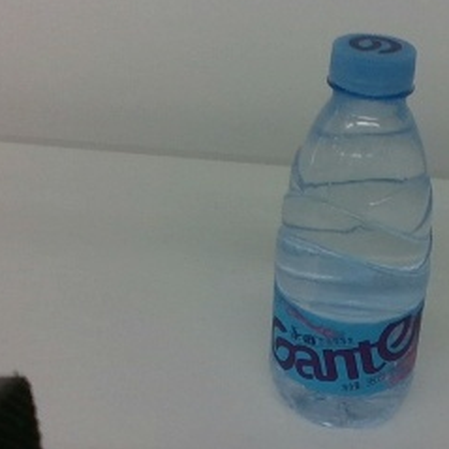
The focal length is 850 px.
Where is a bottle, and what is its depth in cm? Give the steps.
Pixel: (354, 233)
Edge pixels: (282, 224), (430, 237)
Apparent size = √((430 - 282)² + (237 - 224)²) = 149 px
Actual size ≈ 6.0 cm
Depth = focal length · actual size / apparent size = 850 · 6.0 / 149 = 34.2 cm
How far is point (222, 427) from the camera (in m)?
0.377
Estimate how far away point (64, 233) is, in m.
0.504
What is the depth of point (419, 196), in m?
0.334
